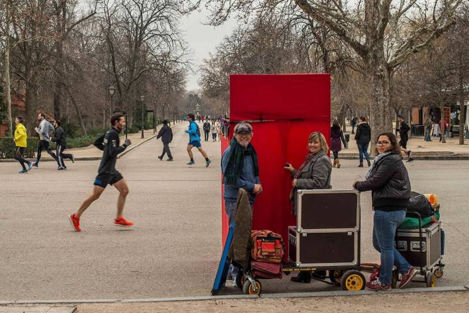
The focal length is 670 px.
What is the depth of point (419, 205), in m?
6.871
